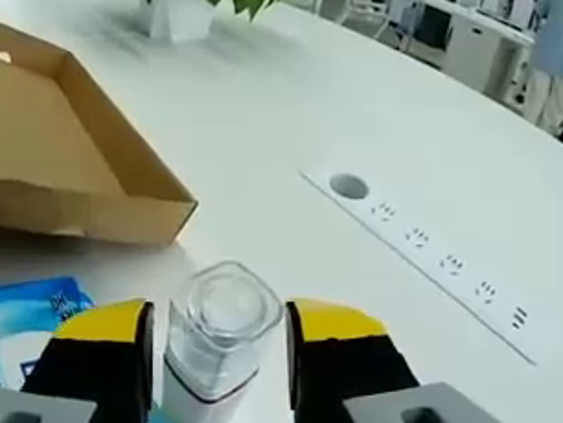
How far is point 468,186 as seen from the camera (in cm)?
43.6

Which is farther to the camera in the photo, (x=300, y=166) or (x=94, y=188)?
(x=300, y=166)

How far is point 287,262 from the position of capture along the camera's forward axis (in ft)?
0.956

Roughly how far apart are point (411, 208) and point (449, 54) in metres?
2.828

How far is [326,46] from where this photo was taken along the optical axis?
2.521 feet

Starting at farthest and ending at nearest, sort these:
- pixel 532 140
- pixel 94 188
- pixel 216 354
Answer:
pixel 532 140
pixel 94 188
pixel 216 354

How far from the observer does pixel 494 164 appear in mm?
500

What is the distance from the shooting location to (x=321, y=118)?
0.488 m

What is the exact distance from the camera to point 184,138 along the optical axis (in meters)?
0.387

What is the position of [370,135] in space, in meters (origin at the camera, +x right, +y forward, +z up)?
(0.116, 0.483, 0.094)

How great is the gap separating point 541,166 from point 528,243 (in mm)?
251

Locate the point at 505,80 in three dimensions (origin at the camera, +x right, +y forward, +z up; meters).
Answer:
(1.931, 2.751, 0.976)

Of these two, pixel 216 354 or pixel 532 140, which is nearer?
pixel 216 354

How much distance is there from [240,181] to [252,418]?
216 mm

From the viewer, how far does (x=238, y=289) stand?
0.371 feet

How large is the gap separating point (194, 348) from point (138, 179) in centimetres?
20.6

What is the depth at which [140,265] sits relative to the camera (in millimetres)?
254

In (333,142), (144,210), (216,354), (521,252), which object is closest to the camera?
(216,354)

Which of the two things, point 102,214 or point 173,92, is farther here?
point 173,92

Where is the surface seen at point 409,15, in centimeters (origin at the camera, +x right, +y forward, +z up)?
(162.1, 405.1, 223.7)

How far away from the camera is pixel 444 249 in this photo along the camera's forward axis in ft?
1.113

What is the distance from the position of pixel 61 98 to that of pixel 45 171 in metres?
0.171

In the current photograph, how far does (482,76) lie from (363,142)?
2.675m
